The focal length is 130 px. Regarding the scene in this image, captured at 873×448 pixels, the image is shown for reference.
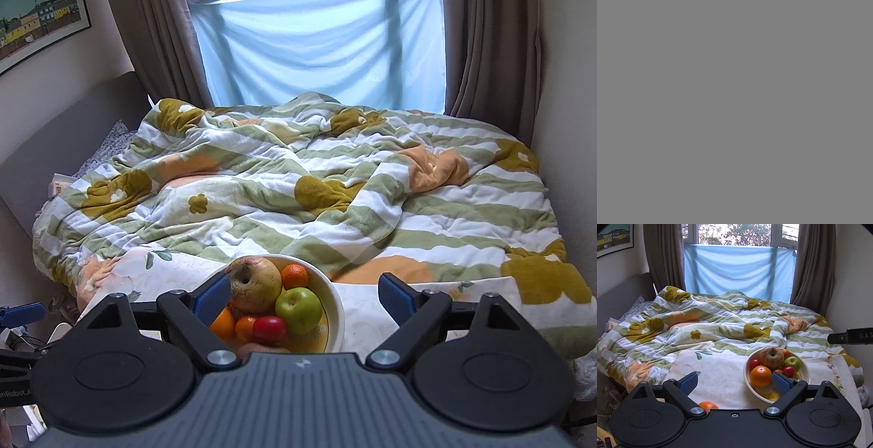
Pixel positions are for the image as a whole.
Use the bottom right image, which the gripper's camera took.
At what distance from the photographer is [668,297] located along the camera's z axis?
3.151 ft

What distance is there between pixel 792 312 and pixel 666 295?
1150 millimetres

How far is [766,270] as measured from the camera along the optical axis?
1.268m

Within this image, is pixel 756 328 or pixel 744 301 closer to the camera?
pixel 756 328

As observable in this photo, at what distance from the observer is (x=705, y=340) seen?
761 millimetres

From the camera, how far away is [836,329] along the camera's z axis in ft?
3.229

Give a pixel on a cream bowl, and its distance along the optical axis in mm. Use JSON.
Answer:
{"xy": [806, 370], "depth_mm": 339}

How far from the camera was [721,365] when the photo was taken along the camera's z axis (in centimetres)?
39.4

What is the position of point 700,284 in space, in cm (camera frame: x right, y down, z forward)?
(-43.1, -74.9, 145.1)

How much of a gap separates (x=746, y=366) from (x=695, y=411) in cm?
29.5

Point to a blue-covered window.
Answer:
(738, 270)

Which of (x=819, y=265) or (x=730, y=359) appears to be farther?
(x=819, y=265)

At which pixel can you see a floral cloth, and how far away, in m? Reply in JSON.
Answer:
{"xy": [721, 376], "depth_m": 0.365}

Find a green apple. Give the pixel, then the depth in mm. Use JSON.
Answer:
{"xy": [791, 362], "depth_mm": 338}

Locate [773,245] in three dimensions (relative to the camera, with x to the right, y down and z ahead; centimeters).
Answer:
(42.4, -108.8, 105.8)

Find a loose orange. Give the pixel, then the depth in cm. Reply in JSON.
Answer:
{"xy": [707, 406], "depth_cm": 25.2}

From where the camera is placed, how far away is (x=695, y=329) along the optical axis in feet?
2.542

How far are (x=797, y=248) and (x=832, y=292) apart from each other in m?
0.584

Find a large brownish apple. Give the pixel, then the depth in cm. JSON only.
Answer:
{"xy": [771, 357], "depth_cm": 33.9}

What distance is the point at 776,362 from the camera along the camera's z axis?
1.096ft

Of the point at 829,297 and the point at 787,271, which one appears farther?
the point at 787,271

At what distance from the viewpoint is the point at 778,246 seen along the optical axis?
3.467 ft

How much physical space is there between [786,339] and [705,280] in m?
1.202
